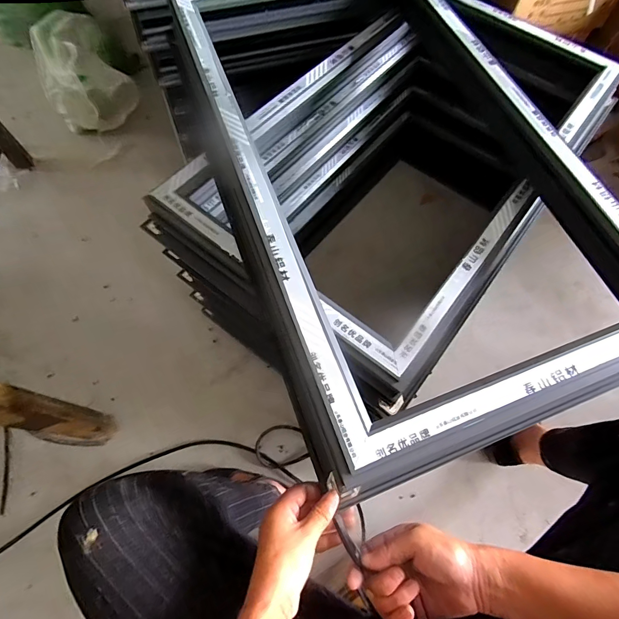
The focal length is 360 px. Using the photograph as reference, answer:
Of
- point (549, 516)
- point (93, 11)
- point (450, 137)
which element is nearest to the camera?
point (549, 516)

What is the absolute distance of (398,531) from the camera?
36.8cm

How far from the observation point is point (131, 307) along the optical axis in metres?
1.001

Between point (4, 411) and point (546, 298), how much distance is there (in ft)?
4.101

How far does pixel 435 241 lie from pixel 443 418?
2.757 feet

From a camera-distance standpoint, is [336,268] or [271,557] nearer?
[271,557]

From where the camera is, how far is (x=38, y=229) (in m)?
1.143

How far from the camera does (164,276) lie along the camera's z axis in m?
1.021

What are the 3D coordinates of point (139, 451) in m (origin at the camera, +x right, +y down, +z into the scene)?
(-0.397, 0.339, 0.877)

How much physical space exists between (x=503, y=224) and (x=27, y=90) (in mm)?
1732

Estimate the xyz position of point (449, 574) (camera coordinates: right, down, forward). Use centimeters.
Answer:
(13.3, 24.9, 32.2)

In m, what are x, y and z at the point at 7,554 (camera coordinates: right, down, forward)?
(-0.603, 0.495, 0.757)

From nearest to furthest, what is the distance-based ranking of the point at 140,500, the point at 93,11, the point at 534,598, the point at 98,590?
1. the point at 534,598
2. the point at 98,590
3. the point at 140,500
4. the point at 93,11

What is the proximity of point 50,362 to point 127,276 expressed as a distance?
28.9cm

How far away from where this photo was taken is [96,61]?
112.5 centimetres

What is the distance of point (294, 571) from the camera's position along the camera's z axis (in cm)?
32.8

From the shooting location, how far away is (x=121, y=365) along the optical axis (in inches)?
37.52

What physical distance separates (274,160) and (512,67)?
0.602 meters

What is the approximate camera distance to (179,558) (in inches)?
14.95

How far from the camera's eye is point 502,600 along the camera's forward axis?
0.309 metres

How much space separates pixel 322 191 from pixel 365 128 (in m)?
0.205

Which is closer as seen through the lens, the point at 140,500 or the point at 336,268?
the point at 140,500

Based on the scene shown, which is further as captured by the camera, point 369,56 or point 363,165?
point 363,165
